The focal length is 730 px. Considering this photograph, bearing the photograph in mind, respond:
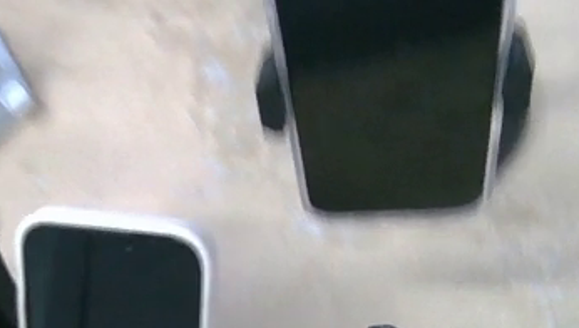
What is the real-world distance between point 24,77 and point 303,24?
1.135 ft

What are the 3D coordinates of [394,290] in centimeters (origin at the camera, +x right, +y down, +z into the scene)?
(5.3, 6.6, 38.5)

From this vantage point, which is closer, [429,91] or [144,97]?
[429,91]

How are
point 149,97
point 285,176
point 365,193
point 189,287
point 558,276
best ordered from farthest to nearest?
1. point 149,97
2. point 285,176
3. point 558,276
4. point 365,193
5. point 189,287

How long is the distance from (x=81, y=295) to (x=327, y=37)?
125mm

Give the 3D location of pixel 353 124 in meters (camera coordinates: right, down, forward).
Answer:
(0.023, -0.014, 0.284)

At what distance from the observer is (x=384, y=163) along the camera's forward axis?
0.298 metres

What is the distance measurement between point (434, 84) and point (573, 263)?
0.154 m

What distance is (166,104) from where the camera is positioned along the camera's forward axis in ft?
1.592

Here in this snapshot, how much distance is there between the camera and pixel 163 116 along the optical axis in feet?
1.579

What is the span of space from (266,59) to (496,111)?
8.3 cm

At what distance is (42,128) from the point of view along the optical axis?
19.88 inches

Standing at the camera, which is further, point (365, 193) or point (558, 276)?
point (558, 276)

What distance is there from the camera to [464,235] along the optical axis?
0.392 metres

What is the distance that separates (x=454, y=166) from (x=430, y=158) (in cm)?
1.0

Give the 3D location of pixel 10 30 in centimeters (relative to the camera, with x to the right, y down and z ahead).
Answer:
(-21.9, -10.6, 56.4)

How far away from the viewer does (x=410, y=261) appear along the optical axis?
39.1cm

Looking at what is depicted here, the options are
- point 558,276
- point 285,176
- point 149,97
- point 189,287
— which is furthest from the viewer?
point 149,97

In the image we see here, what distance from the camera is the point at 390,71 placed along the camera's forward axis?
0.870ft

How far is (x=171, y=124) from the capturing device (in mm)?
477

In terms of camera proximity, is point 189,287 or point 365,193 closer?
point 189,287

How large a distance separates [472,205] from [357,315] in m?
0.099

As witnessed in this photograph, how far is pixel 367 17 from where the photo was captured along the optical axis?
251 millimetres
